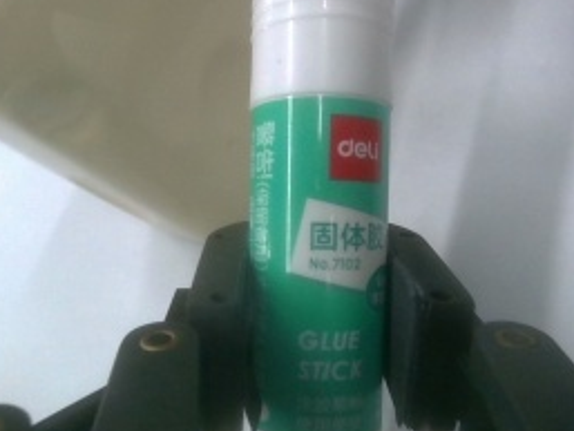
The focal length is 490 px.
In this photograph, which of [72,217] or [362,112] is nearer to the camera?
[362,112]

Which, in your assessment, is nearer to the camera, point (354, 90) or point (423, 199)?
point (354, 90)

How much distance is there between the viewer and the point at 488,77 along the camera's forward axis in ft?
0.526

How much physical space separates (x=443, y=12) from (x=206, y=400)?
0.543 feet

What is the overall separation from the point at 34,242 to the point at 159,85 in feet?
0.607

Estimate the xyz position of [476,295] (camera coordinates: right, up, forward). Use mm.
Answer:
(50, -22, 131)

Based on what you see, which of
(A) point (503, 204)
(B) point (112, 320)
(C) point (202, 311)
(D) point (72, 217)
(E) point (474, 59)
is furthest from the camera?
(D) point (72, 217)

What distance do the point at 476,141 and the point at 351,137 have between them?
0.271 ft

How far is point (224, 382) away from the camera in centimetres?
7.4

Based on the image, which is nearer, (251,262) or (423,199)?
(251,262)

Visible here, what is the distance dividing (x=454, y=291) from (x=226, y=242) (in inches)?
1.72

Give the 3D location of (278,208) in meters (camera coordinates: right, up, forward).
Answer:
(-0.002, 0.001, 0.085)

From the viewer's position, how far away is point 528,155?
14.1 cm

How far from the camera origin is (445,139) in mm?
158

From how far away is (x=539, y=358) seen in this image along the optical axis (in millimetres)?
67

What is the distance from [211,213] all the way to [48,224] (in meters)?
0.160

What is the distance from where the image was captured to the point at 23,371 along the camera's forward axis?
0.219 m

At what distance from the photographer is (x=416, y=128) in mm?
166

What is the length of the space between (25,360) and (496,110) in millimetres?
226

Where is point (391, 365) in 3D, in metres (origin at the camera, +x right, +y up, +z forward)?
(0.018, -0.026, 0.084)

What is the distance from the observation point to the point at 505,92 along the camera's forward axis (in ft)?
0.505

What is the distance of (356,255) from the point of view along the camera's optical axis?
0.084 metres

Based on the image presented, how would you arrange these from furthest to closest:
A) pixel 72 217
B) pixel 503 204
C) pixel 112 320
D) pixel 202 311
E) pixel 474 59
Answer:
pixel 72 217
pixel 112 320
pixel 474 59
pixel 503 204
pixel 202 311
